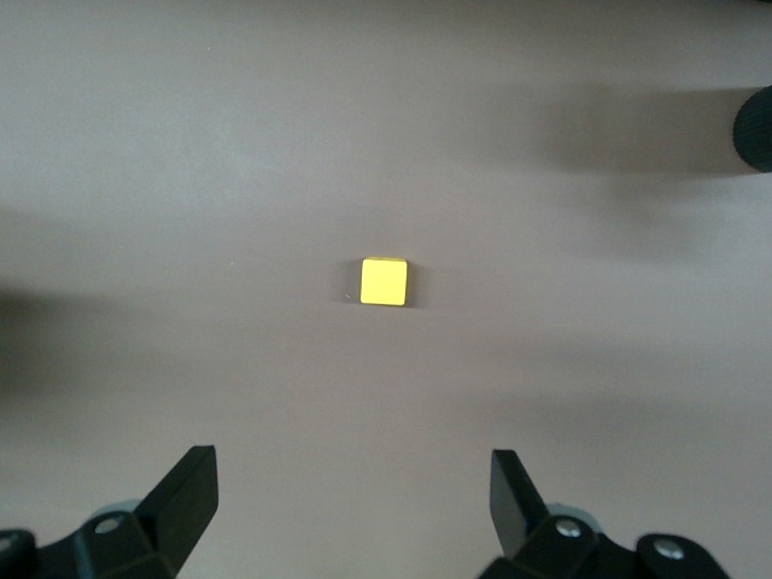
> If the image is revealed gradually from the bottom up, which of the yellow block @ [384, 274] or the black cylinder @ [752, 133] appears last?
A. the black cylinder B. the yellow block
A. the black cylinder
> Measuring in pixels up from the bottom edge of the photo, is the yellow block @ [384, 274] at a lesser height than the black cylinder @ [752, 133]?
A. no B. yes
B. yes
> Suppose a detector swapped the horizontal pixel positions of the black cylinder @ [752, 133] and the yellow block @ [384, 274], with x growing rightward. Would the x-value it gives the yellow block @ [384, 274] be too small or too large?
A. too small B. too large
B. too large
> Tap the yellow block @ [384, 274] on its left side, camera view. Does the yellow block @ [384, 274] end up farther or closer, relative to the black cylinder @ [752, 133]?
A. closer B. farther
A. closer
